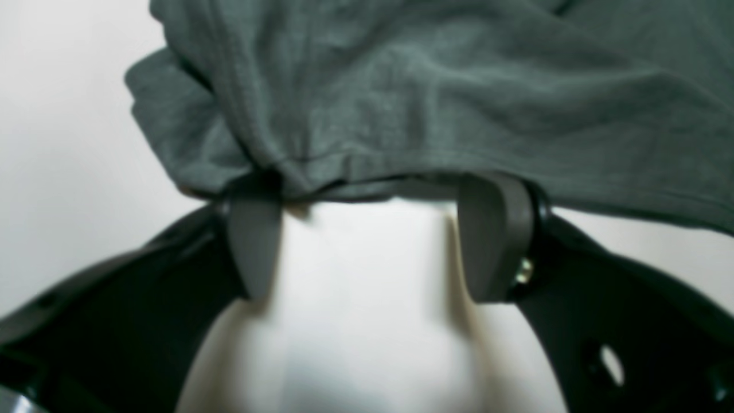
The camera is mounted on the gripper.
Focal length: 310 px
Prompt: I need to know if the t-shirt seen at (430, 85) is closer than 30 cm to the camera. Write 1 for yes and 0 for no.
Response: 1

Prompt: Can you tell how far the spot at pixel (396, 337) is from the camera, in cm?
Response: 13.8 cm

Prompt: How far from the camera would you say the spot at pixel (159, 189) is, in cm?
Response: 13.1 cm

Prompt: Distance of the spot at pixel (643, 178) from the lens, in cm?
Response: 13.7 cm

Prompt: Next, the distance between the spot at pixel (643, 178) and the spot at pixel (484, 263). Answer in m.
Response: 0.108 m

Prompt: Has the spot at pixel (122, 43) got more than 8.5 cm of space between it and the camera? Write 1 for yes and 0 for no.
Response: 1

